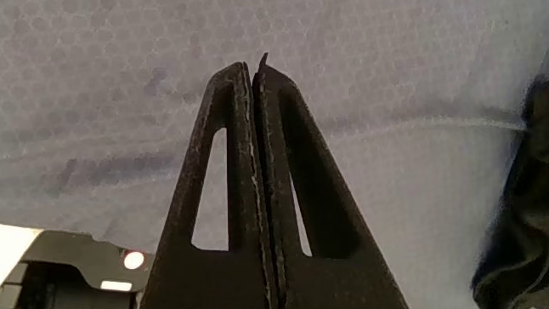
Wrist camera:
Operator: Which lies at a shorter distance from the camera: the point at x=370, y=106 or the point at x=149, y=75? Tell me briefly.
Robot: The point at x=149, y=75 sits closer.
Operator: quick check: the point at x=186, y=118 or the point at x=486, y=128 closer to cam? Tell me briefly.
Robot: That would be the point at x=186, y=118.
Operator: How far is the point at x=99, y=197 from where the picture was taken? Tell me briefly.
Robot: Close to 0.283 m.
Operator: Which is the far one, the point at x=368, y=34 or the point at x=449, y=117? Tell me briefly.
Robot: I think the point at x=449, y=117.
Operator: From the point at x=99, y=197, how far is the point at x=486, y=128? Tell me briefly.
Robot: Straight line: 0.245 m.
